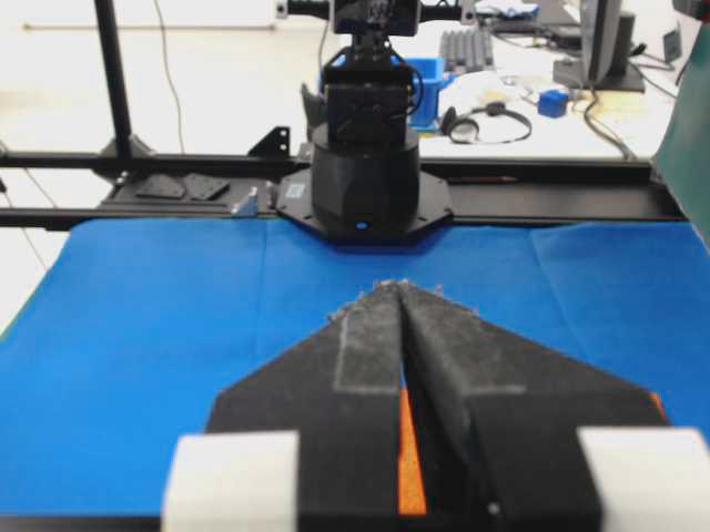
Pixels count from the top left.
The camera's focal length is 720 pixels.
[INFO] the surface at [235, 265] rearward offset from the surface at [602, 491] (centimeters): 56.7
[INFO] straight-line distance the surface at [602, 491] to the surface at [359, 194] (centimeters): 59.3
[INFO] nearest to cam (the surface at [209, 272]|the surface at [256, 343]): surface at [256, 343]
